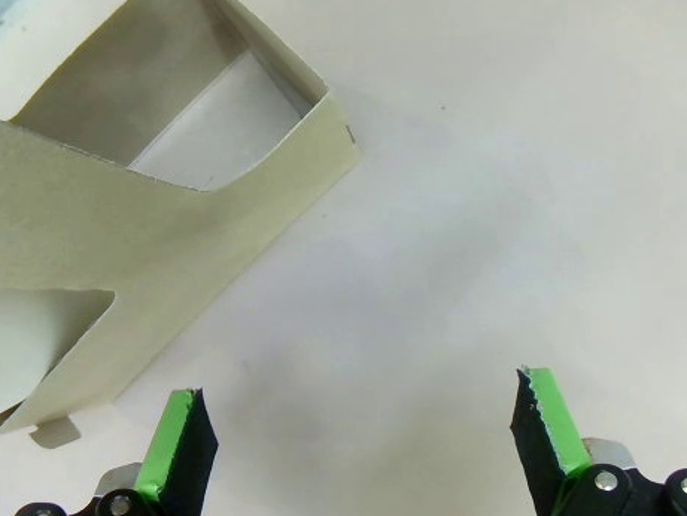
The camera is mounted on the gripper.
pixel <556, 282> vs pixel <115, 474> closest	pixel <115, 474>
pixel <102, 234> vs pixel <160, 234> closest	pixel <102, 234>
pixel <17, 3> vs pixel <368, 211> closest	pixel <368, 211>
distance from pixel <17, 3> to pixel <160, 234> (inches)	10.3
